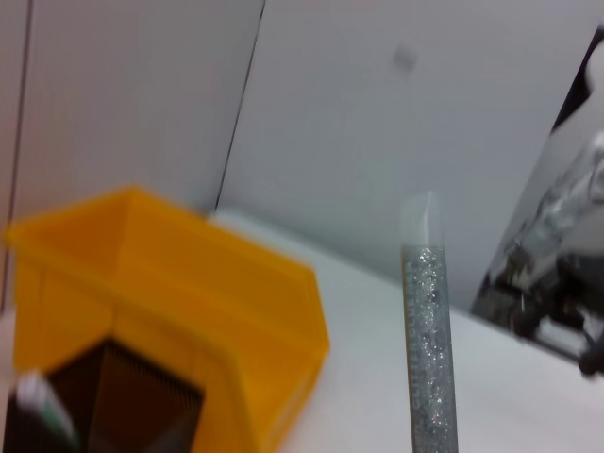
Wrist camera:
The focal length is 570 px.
<question>Judge whether pixel (232, 285) lies more than 0.36 metres away from the camera. (Y/N)</question>
<answer>Y.</answer>
<question>Distance of pixel (320, 189) from the lens?</question>
<answer>0.834 metres.</answer>
<question>Order pixel (149, 322) and pixel (452, 328) by distance to the camera: which is closest?</question>
<answer>Pixel (149, 322).</answer>
<question>How far does pixel (73, 24) lie from the point of view of this shot?</question>
<answer>0.454 metres.</answer>
